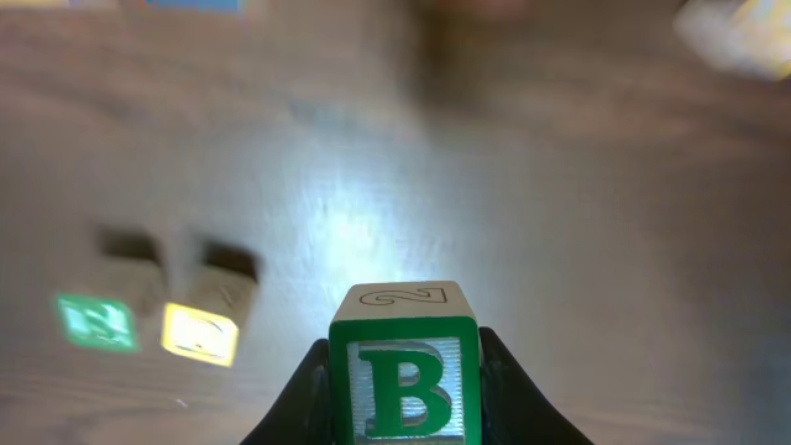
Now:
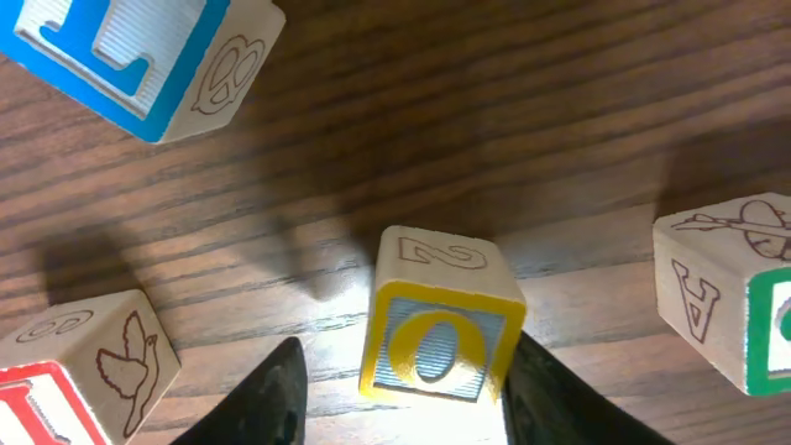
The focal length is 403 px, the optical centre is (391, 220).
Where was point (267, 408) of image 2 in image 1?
on the gripper
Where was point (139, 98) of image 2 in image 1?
out of view
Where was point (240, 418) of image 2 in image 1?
on the gripper
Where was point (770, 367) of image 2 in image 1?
out of view
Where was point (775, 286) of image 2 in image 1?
out of view
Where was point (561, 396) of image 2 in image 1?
on the gripper
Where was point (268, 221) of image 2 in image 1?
out of view
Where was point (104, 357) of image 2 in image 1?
out of view
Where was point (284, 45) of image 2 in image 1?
out of view
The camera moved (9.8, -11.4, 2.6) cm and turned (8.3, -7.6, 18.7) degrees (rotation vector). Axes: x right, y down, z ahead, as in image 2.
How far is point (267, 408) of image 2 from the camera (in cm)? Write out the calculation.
Match in image 1: it moves with the camera, so can't triangulate
Depth ≈ 6.8 cm
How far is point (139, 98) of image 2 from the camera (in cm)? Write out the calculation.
Match in image 1: out of view, so can't triangulate
Depth ≈ 6.4 cm
